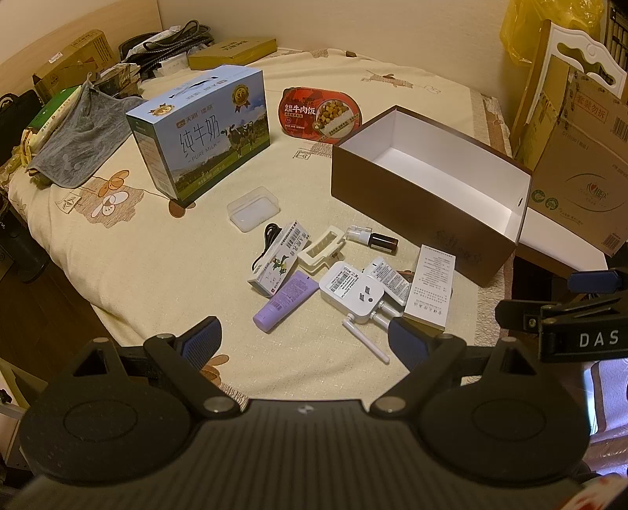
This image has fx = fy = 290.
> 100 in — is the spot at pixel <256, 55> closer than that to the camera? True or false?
True
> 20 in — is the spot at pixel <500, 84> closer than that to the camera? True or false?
False
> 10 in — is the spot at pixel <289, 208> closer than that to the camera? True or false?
False
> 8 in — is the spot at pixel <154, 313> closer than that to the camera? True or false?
False
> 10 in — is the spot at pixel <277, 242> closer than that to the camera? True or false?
False
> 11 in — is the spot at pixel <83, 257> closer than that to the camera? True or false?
False
